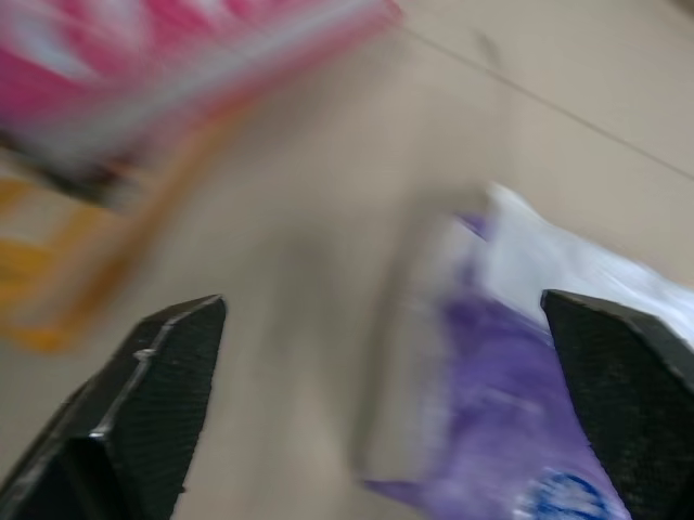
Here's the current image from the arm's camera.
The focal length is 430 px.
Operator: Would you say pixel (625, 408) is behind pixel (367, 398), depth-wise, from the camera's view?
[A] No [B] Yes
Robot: [A] No
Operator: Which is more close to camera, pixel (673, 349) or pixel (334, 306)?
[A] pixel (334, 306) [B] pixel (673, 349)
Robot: [B] pixel (673, 349)
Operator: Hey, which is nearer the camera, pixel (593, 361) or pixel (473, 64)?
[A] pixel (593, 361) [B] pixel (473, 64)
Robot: [A] pixel (593, 361)
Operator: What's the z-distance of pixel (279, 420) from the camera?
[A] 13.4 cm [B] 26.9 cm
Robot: [A] 13.4 cm
